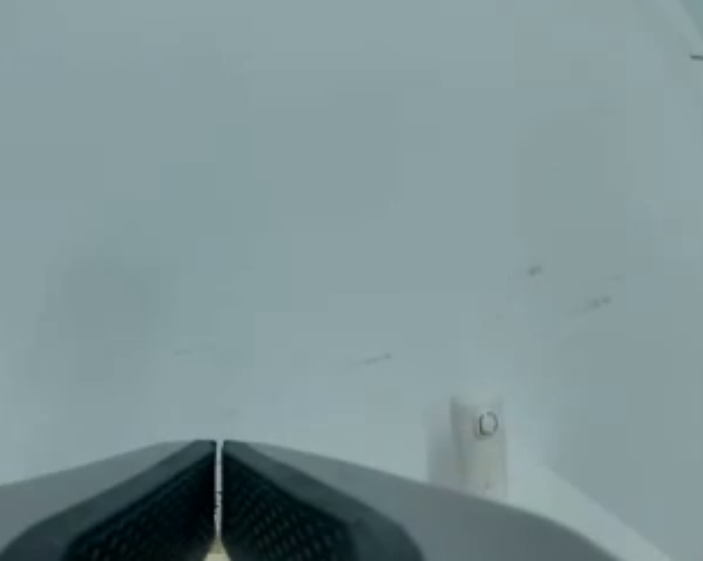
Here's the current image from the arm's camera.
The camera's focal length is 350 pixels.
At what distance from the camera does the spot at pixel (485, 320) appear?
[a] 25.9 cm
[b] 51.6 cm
b

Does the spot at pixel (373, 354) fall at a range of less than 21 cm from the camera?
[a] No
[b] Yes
a

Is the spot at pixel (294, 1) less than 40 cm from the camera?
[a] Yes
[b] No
b

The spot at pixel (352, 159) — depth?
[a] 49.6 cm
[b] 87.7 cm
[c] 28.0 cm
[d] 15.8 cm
a

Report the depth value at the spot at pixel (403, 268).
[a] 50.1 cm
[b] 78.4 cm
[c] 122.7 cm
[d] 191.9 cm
a

